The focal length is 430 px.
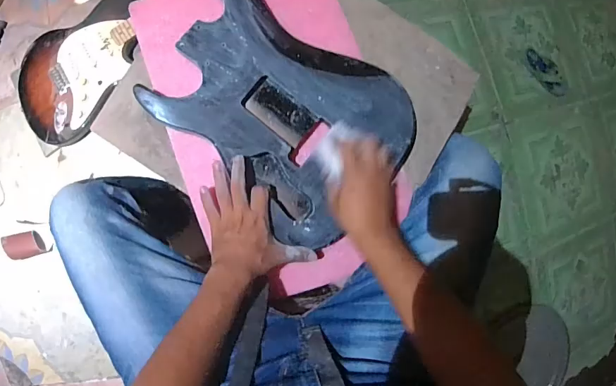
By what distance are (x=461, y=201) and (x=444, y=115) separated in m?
0.18

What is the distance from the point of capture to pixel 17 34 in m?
0.96

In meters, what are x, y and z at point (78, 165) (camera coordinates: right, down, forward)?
(-0.591, -0.068, 1.008)

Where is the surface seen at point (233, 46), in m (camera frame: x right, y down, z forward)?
(-0.106, -0.215, 0.604)

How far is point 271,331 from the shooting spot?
1.766ft

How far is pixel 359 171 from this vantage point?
55.1 cm

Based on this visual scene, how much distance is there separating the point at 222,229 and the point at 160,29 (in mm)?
333

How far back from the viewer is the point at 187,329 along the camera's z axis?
1.480ft

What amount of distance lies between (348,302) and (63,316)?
83.0 cm

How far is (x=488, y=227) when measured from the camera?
0.60 meters

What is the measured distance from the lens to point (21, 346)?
37.21 inches

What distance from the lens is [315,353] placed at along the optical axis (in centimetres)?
50.0

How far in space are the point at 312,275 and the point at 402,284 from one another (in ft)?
0.80

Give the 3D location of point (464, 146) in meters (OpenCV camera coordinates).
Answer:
(0.254, -0.072, 0.664)

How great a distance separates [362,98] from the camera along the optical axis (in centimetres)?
62.8

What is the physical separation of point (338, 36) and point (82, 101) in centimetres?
65.9

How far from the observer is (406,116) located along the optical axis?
2.112 feet
